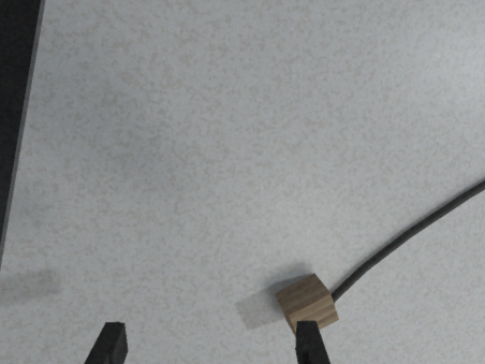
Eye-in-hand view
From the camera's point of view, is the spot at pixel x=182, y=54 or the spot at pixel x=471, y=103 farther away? the spot at pixel x=471, y=103
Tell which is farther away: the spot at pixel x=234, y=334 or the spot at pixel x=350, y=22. the spot at pixel x=234, y=334
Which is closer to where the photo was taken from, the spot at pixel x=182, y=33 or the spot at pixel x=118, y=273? the spot at pixel x=182, y=33
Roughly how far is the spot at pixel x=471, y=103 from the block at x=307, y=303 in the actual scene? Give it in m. 0.139 meters
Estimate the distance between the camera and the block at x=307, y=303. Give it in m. 0.208 meters
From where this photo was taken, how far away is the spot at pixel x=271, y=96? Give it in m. 0.187 meters
